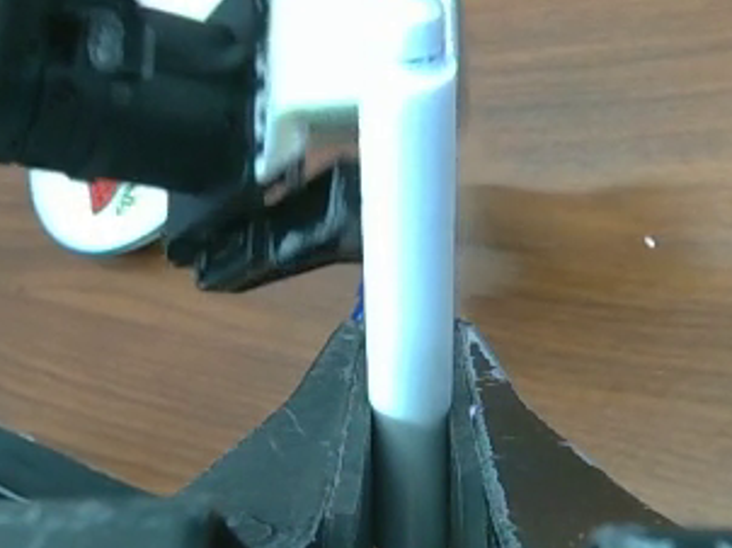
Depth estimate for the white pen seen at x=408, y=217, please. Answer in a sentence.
It's 9.4 cm away.
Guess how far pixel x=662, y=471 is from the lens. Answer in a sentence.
Pixel x=662, y=471 sits about 33.6 cm away.
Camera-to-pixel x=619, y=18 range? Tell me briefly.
40.3 cm.
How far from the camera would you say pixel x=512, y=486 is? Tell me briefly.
Maybe 8.4 cm.
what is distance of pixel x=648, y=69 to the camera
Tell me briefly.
Around 38.7 cm.
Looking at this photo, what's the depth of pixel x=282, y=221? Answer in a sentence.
The depth is 30.4 cm.
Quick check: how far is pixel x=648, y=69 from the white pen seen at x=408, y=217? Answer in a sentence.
It comes to 32.4 cm.
